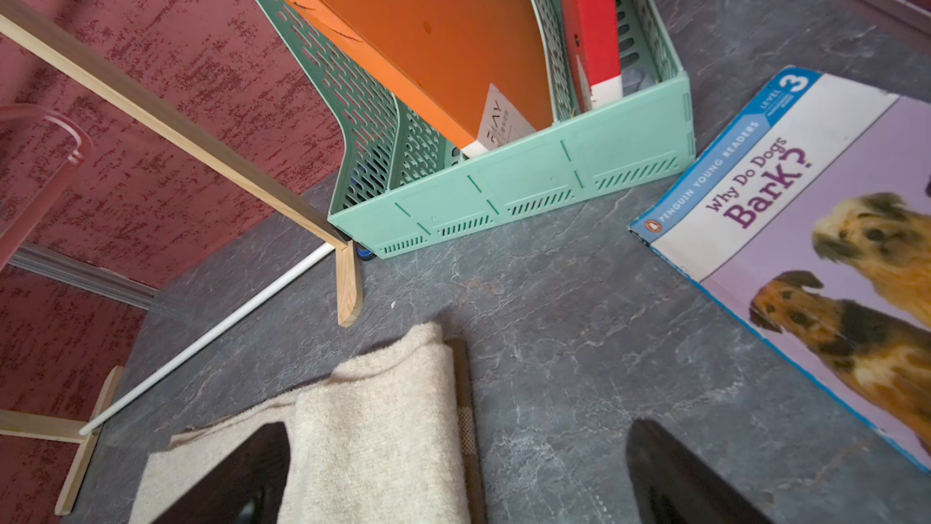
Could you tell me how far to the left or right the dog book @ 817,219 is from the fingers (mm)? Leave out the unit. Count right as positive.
220
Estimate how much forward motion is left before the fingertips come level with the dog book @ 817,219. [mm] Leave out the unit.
141
